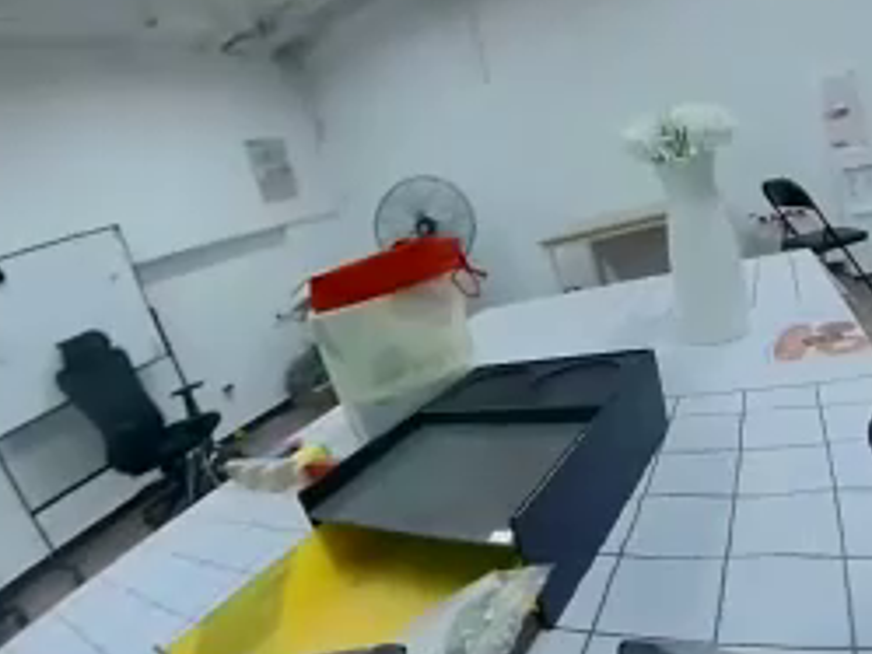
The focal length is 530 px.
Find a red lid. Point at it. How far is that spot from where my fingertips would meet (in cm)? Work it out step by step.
Where the fingertips would meet: pixel (547, 632), depth: about 11.0 cm
Red lid: pixel (425, 257), depth: about 54.3 cm
Forward = object depth - fingertip depth = 54.3 - 11.0 = 43.3 cm
Right of the fingertips: about -9.8 cm
Down from the fingertips: about -19.4 cm
Distance = sqrt(forward^2 + right^2 + down^2) = sqrt(43.3^2 + (-9.8)^2 + (-19.4)^2) = 48.4 cm
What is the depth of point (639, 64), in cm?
331.7
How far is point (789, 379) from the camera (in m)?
0.499
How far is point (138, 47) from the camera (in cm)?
303.0
